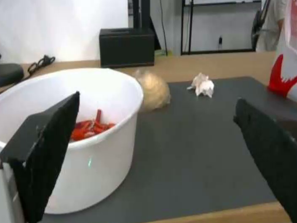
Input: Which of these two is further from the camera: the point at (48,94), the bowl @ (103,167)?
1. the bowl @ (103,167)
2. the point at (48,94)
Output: 2
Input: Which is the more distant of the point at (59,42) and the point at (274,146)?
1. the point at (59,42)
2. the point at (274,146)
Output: 1
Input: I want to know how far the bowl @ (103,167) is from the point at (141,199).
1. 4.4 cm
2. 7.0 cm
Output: 2
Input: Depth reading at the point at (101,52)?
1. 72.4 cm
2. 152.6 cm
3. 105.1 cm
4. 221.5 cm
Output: 1
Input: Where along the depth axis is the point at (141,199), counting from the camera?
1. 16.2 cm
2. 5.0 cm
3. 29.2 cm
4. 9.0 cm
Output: 3
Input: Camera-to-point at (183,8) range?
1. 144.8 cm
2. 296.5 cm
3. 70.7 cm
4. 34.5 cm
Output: 2
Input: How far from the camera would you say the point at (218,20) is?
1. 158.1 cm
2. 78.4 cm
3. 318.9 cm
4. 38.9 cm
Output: 3
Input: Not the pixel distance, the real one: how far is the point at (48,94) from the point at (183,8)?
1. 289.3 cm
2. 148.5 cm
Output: 1
